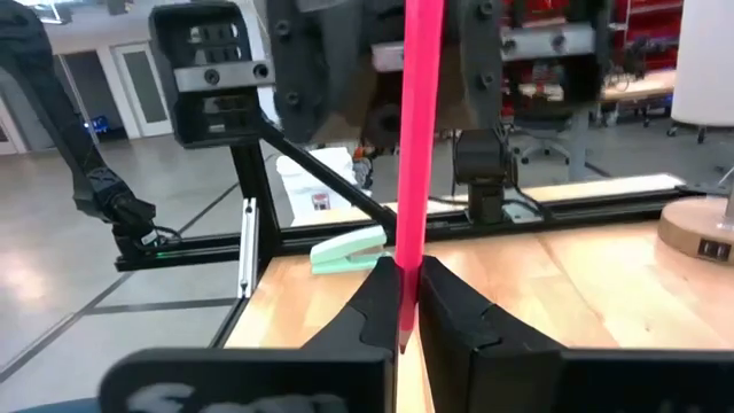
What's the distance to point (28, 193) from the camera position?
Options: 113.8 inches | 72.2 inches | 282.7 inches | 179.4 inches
179.4 inches
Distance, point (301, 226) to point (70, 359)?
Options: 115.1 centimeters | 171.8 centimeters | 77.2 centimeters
171.8 centimeters
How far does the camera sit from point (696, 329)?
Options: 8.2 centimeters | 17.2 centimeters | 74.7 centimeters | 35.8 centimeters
35.8 centimeters
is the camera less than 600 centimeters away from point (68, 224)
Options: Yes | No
Yes
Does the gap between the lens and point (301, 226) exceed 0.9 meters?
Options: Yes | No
No
